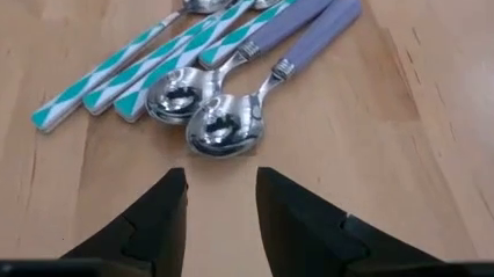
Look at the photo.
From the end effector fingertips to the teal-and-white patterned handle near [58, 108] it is 13.3 cm.
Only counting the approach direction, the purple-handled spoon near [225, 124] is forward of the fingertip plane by 8.0 cm.
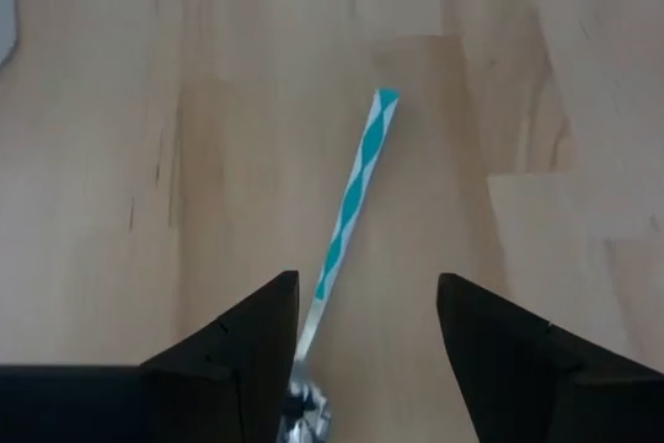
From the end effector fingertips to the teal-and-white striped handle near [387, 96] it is 10.2 cm.
